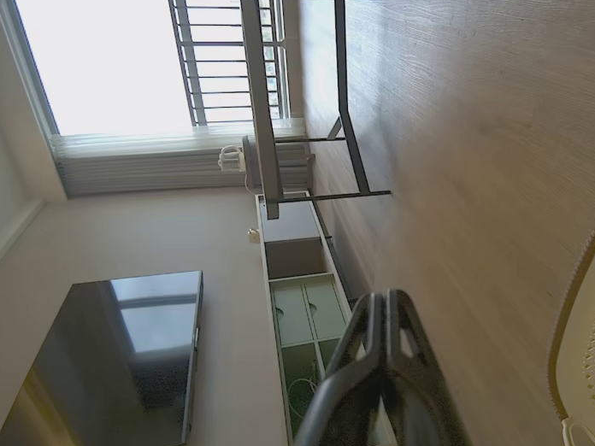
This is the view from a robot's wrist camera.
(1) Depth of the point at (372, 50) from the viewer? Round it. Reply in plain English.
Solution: From the viewpoint of this photo, the point at (372, 50) is 1.6 m away.
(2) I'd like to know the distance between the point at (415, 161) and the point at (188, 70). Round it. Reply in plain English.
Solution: The 3D distance between the point at (415, 161) and the point at (188, 70) comes to 2.9 m.
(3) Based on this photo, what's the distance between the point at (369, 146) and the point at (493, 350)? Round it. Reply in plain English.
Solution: The distance separating the point at (369, 146) and the point at (493, 350) is roughly 1.1 m.
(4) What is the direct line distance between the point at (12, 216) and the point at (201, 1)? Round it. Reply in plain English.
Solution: Going straight from the point at (12, 216) to the point at (201, 1) covers 2.2 m.
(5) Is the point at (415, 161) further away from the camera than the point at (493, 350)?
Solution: Yep.
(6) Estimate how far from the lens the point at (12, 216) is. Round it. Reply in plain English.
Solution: In this image, the depth of the point at (12, 216) is roughly 3.5 m.
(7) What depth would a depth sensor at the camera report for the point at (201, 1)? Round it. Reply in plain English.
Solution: From where the picture was taken, the point at (201, 1) is about 3.5 m away.
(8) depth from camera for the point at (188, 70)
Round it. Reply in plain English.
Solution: Along the camera's viewing axis, the point at (188, 70) is 3.7 m out.
